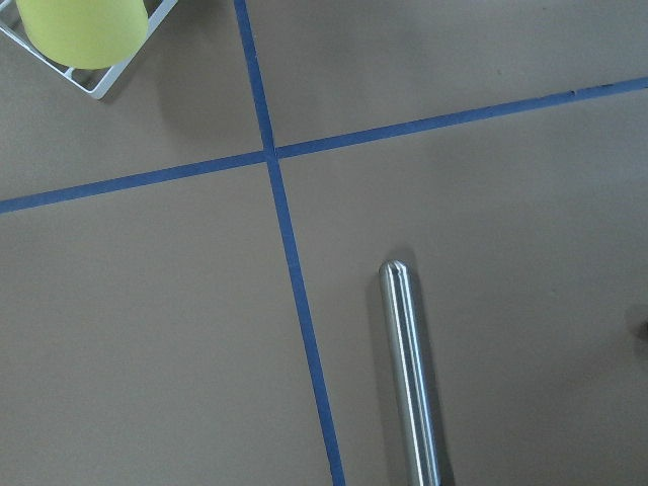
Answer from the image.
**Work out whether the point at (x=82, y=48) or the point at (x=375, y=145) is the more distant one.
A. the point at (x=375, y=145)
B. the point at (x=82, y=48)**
A

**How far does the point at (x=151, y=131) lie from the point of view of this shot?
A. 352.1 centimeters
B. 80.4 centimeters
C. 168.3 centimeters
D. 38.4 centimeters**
D

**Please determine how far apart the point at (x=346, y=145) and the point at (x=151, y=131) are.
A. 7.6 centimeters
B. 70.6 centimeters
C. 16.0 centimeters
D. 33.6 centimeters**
C

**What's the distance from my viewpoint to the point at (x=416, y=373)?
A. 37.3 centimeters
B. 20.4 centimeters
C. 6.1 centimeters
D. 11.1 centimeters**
A

